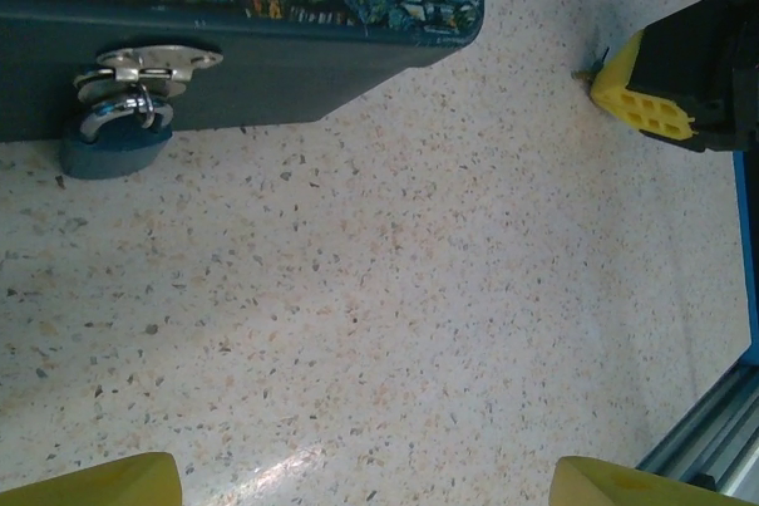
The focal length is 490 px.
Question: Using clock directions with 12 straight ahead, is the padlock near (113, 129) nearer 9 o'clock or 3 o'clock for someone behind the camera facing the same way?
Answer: 9 o'clock

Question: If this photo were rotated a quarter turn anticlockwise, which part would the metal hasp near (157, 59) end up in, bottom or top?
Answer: bottom

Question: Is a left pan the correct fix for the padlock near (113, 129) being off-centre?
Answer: yes

